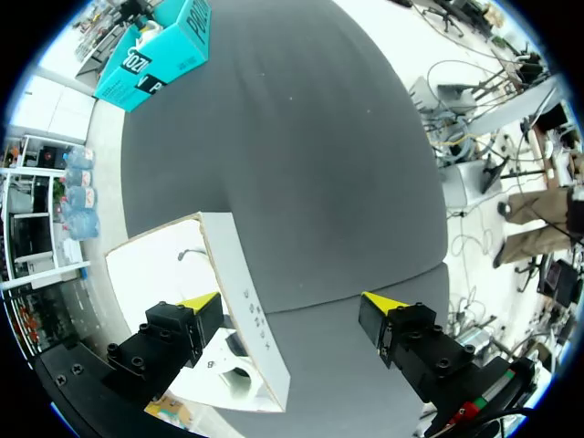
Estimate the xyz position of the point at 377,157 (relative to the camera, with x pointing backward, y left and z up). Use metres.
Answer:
(-0.292, -0.144, 0.114)

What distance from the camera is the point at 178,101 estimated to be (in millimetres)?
320

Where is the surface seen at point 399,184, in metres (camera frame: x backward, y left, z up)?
(-0.291, -0.184, 0.068)

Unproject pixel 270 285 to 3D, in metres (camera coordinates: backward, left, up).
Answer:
(-0.319, 0.038, -0.105)

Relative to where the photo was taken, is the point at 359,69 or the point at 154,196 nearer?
the point at 359,69

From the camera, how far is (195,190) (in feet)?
1.062

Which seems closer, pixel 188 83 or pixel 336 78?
pixel 336 78

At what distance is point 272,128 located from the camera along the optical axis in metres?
0.305

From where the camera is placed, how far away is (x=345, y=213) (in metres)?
0.302

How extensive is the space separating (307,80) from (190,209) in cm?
33.2

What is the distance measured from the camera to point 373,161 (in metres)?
0.293

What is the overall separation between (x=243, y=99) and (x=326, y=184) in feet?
0.763

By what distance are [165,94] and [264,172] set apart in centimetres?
36.5

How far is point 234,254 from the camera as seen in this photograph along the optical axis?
28.4 cm

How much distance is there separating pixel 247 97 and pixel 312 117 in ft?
0.441

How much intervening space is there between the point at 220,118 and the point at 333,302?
0.401m

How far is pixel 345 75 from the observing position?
286 mm

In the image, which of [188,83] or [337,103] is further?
[188,83]

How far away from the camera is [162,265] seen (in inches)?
13.01

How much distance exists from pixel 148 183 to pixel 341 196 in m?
0.405

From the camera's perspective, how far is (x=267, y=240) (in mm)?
316
